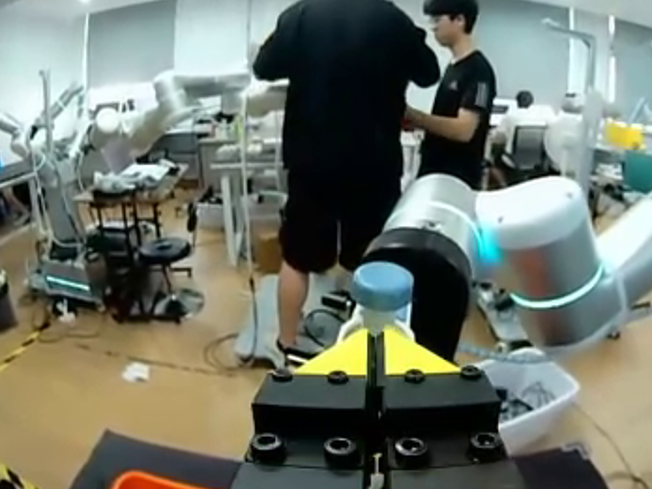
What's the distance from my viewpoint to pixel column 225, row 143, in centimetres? It's about 343.8 cm away.
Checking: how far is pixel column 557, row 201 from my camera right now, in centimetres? Pixel column 557, row 201 sits about 30.1 cm away.
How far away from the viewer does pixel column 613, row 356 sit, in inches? Estimated at 62.4 in.
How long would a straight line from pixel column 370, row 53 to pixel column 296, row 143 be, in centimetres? approx 37.6 cm
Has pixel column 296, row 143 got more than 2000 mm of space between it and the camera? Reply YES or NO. NO.
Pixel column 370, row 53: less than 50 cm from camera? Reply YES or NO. NO.
